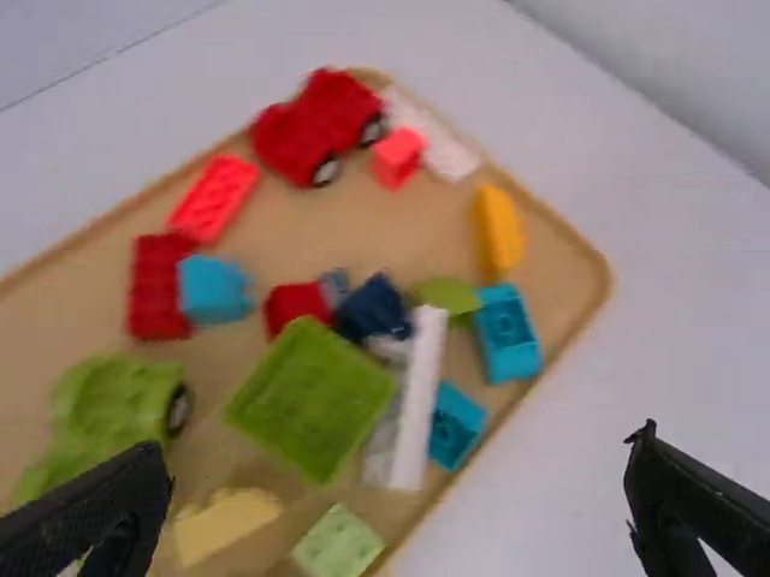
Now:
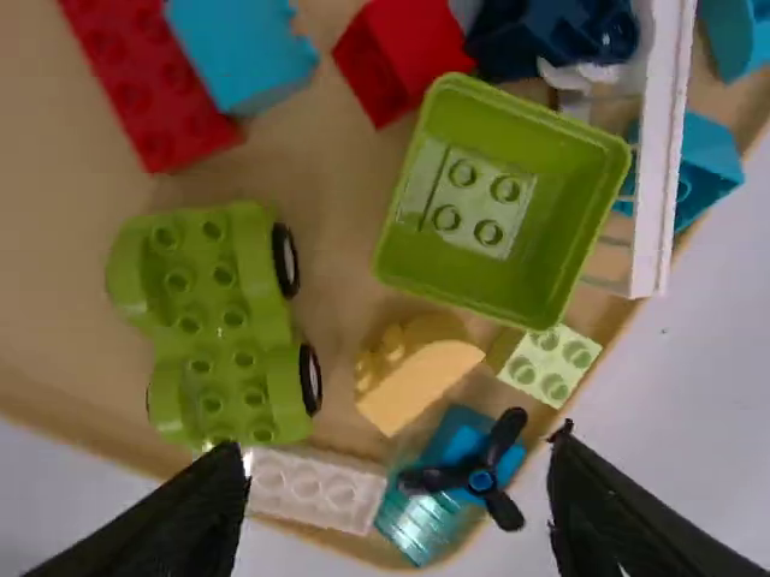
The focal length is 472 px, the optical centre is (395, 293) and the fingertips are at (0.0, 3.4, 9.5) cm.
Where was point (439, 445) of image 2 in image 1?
out of view
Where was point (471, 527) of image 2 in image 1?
out of view
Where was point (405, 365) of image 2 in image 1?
[222, 502]
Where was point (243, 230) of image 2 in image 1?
[160, 378]
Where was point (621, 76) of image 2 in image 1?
[401, 348]
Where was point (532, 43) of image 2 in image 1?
[352, 318]
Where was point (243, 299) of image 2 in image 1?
[134, 423]
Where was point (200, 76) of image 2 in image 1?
[180, 293]
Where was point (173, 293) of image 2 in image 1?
[93, 407]
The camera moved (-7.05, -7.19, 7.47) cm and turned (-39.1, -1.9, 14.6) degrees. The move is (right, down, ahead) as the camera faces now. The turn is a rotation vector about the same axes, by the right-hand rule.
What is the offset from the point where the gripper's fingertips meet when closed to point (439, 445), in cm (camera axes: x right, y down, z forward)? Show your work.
Match in image 1: out of view, so can't triangulate
Estimated depth ≈ 20.1 cm
Right of the camera = (x − centre x) × depth ÷ focal length = (439 − 395) × 20.1 ÷ 472 = 1.9 cm
Down from the camera = (y − centre y) × depth ÷ focal length = (445 − 293) × 20.1 ÷ 472 = 6.5 cm
From the fingertips = (right, down, depth) − fingertips = (1.9, 6.5, 20.1) − (0.0, 3.4, 9.5) = (1.9, 3.1, 10.6) cm
Between the fingers? no
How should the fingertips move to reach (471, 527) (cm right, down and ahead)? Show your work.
Match in image 1: out of view, so can't triangulate
Estimated depth ≈ 21.9 cm
Right of the camera = (x − centre x) × depth ÷ focal length = (471 − 395) × 21.9 ÷ 472 = 3.5 cm
Down from the camera = (y − centre y) × depth ÷ focal length = (527 − 293) × 21.9 ÷ 472 = 10.9 cm
From the fingertips = (right, down, depth) − fingertips = (3.5, 10.9, 21.9) − (0.0, 3.4, 9.5) = (3.5, 7.5, 12.4) cm
Between the fingers? no
